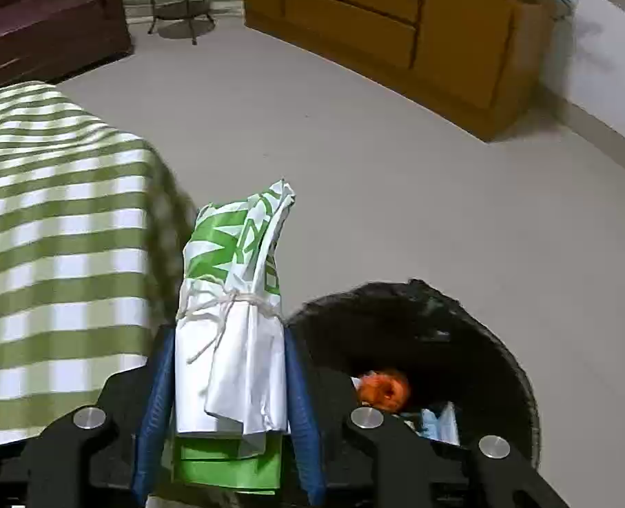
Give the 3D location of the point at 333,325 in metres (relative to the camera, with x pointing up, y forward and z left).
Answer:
(-0.052, 0.310, -0.016)

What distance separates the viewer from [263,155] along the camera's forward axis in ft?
3.809

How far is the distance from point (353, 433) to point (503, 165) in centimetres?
131.7

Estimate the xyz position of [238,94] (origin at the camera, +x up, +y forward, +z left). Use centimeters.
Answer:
(55.2, 138.5, 24.2)

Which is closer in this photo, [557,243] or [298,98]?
[557,243]

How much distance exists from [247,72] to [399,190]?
0.808m

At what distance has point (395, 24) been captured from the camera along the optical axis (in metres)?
1.265

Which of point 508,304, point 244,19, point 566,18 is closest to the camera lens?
point 508,304

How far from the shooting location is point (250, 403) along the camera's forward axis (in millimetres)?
91

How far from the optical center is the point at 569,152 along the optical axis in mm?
1317

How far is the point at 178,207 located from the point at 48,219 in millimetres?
104

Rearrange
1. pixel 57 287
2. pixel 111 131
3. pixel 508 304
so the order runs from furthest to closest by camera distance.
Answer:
pixel 508 304, pixel 111 131, pixel 57 287

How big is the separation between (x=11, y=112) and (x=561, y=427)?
0.993m

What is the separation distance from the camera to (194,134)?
1.215 metres

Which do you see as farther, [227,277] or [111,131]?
[111,131]

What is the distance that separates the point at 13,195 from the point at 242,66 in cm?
151.4

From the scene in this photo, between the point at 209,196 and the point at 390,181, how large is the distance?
0.476 m

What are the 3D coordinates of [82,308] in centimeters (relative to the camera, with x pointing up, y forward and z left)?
(-2.4, 15.6, 9.4)

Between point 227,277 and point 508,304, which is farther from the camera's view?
point 508,304

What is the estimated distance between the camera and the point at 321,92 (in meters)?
1.413

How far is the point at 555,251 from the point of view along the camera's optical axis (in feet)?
3.277

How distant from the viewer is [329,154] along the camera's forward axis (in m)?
1.184

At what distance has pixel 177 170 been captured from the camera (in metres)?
1.098
